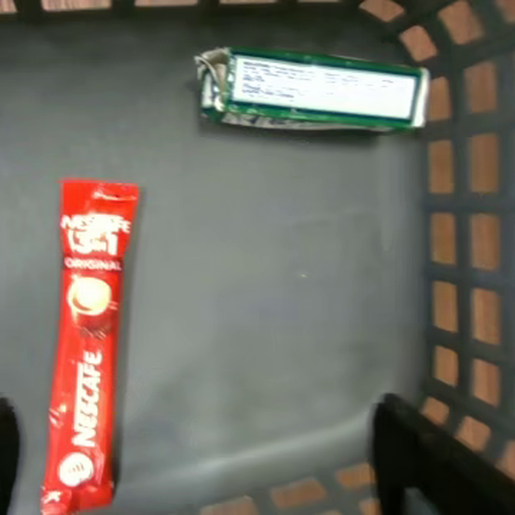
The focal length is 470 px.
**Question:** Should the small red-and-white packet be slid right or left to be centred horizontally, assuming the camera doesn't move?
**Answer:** Right

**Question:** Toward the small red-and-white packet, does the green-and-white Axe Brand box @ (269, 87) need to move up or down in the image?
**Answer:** Down

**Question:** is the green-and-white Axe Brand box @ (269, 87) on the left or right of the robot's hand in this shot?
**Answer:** Right

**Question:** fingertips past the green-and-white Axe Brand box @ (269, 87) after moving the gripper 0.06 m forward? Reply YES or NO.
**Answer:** NO

